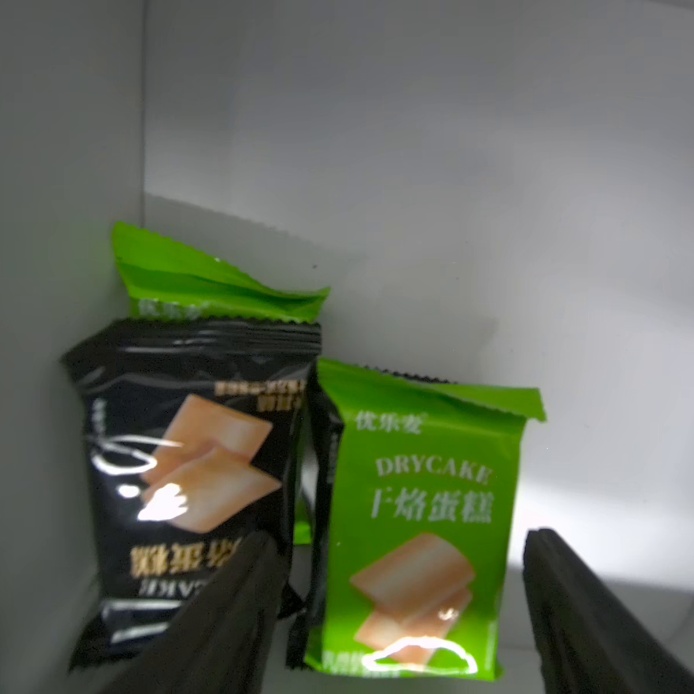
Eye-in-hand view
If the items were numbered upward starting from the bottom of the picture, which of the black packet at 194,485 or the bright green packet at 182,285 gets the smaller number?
the black packet
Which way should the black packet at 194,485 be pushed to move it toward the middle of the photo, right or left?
right
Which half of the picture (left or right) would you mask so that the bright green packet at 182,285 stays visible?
right
